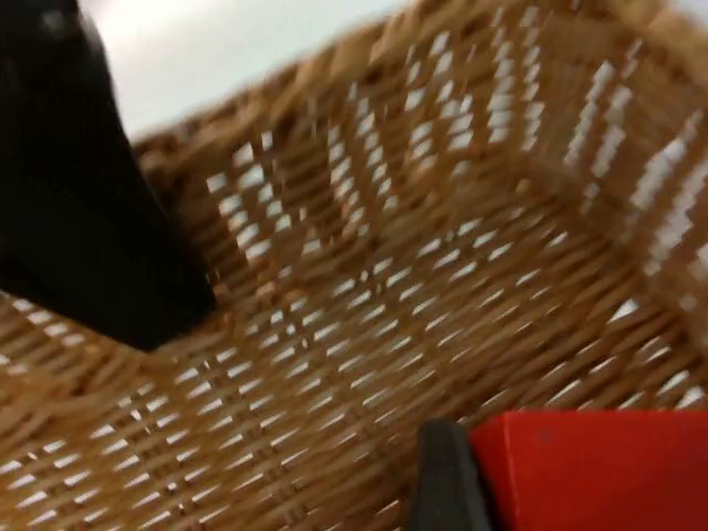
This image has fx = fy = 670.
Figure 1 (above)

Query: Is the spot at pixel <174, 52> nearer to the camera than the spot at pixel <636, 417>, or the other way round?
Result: The spot at pixel <636, 417>
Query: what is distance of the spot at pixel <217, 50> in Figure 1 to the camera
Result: About 49.0cm
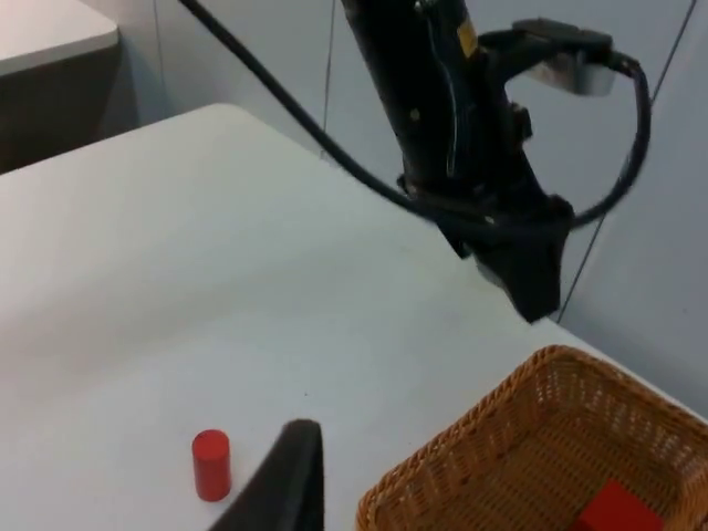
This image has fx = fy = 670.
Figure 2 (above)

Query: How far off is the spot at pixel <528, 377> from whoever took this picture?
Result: About 61.4cm
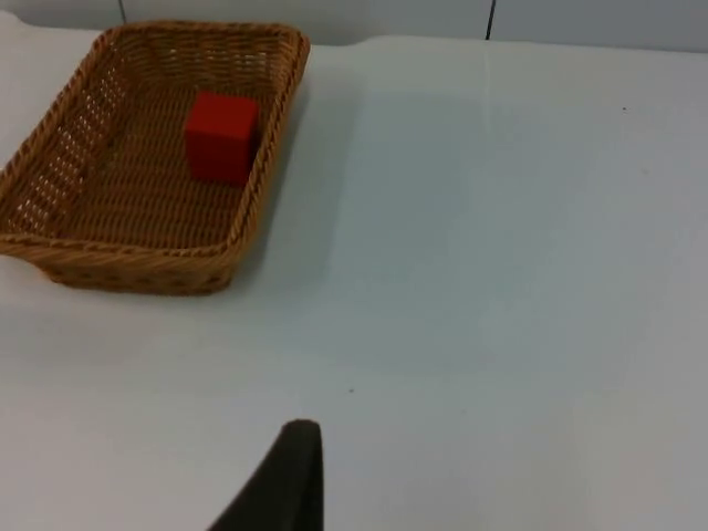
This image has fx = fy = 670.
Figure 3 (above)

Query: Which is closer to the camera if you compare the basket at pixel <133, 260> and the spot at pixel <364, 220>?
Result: The basket at pixel <133, 260>
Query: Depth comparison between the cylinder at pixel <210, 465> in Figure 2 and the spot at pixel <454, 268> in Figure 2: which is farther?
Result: The spot at pixel <454, 268> in Figure 2
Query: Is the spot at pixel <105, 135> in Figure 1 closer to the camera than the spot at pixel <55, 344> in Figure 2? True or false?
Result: True
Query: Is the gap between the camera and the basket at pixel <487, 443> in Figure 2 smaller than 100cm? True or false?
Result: True
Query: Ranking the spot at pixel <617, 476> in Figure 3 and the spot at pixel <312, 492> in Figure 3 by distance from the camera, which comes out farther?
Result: The spot at pixel <617, 476> in Figure 3
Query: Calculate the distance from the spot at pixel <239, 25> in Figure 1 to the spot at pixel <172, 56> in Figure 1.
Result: About 5.5cm
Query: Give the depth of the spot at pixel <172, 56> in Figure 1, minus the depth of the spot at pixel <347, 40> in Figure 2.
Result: -33.2cm
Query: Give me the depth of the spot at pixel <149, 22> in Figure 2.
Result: About 110.4cm
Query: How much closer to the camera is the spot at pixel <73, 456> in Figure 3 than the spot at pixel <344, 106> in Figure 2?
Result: 46.6cm
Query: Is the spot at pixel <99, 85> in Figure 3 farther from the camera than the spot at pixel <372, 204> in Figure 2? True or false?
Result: False
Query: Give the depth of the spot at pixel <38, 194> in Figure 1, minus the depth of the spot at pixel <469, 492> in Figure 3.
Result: -25.9cm
